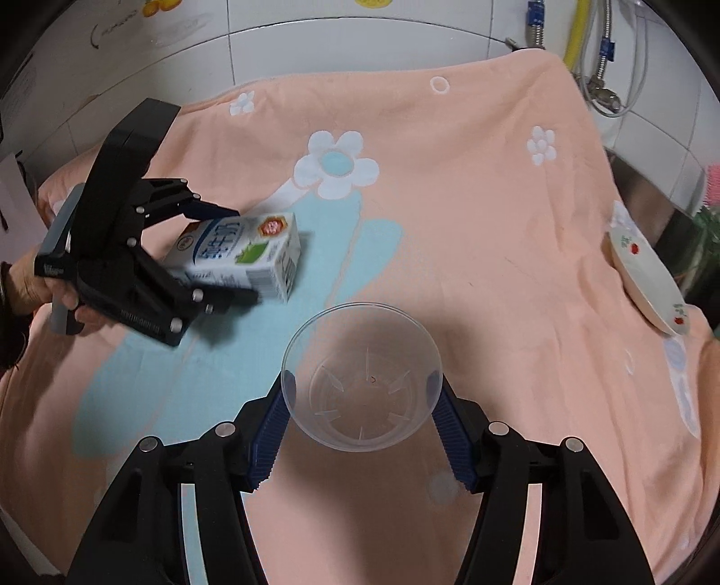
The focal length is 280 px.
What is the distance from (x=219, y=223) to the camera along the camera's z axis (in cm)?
21.1

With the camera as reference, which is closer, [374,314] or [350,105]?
[374,314]

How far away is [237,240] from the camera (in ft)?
0.64

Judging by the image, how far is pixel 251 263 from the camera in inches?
7.07

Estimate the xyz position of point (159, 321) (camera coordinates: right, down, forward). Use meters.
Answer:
(-0.108, 0.009, 0.120)

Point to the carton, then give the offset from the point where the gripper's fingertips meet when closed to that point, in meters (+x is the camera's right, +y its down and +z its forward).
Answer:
(243, 254), offset (-0.085, -0.073, 0.056)

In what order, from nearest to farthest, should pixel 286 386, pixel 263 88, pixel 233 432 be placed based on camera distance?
1. pixel 233 432
2. pixel 286 386
3. pixel 263 88

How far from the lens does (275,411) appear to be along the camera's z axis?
9.1 centimetres

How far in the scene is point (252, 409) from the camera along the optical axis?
0.288 ft

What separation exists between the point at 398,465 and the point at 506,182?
0.29 metres

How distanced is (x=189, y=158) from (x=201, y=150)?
21mm

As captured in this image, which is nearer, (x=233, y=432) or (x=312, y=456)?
(x=233, y=432)

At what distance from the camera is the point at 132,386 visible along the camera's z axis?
156 mm

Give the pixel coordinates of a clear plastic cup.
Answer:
(362,376)

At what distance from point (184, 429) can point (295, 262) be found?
156 mm

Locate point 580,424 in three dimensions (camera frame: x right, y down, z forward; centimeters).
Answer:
(15.5, 8.3, 13.4)

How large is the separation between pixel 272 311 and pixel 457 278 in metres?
0.15

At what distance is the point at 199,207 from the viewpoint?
20.0cm

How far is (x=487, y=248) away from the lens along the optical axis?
0.798 feet
